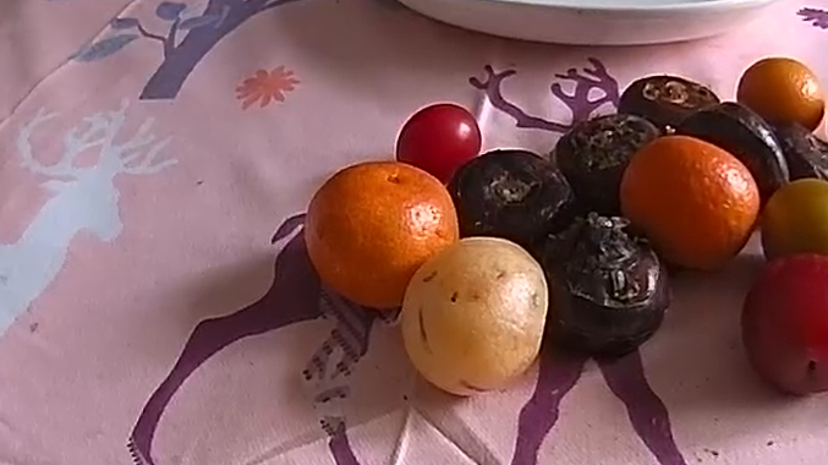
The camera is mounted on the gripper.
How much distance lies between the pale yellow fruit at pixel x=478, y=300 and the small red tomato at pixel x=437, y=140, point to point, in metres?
0.092
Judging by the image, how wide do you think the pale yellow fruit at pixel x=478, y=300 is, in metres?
0.038
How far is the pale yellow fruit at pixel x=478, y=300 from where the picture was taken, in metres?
0.190
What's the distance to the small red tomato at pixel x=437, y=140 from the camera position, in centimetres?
25.9
